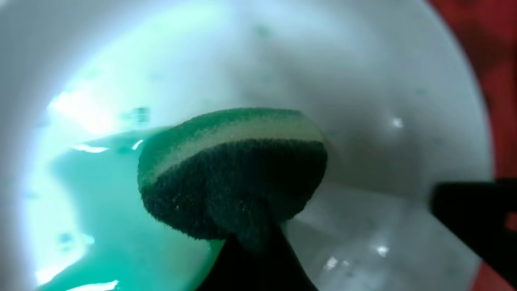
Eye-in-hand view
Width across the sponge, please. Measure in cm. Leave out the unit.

6.3

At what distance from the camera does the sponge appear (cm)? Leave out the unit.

8.9

